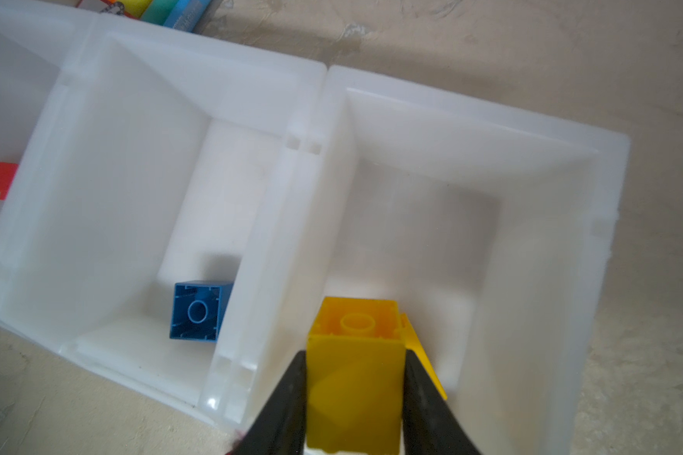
Picture this frame reflected across its vertical center line. On which side of the yellow brick at (356, 349), left or right, does the blue lego at (201, 298) land?
Answer: right
If I nudge the blue lego at (201, 298) horizontally to increase its separation from the gripper, does it move left or right?
Answer: left
